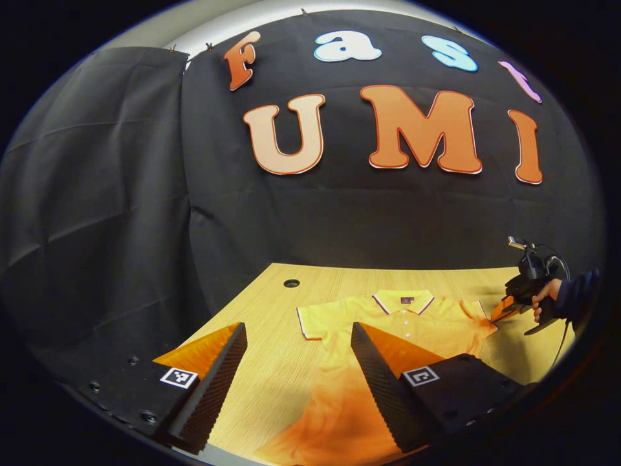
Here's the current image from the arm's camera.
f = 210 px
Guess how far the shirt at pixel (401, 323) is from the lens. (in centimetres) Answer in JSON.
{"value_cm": 42.6}
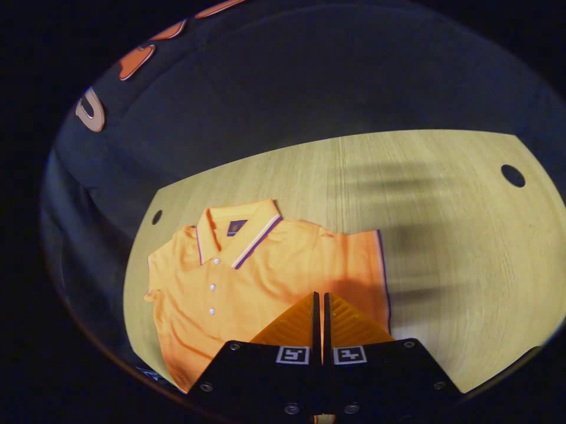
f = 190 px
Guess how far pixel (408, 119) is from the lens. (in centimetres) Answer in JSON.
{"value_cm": 24.6}
